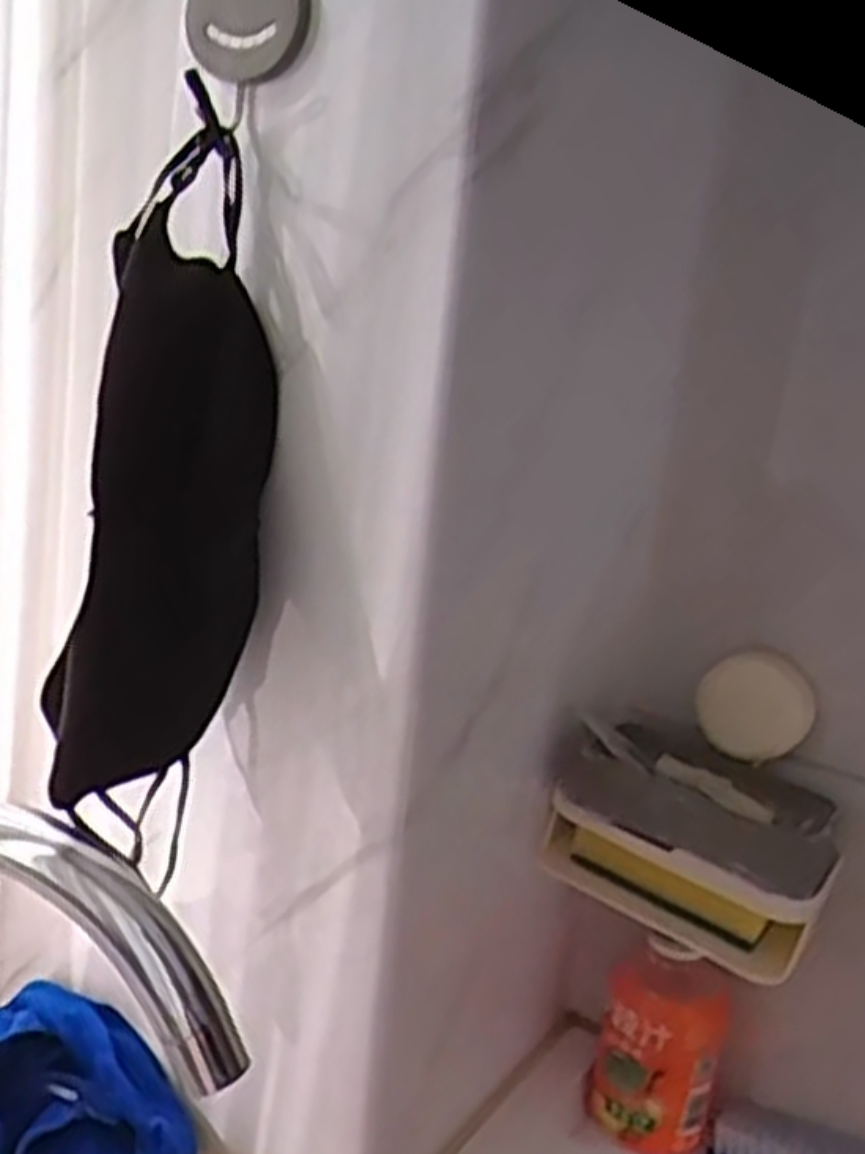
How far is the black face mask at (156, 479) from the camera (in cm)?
49.3
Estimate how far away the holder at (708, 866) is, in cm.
62.6
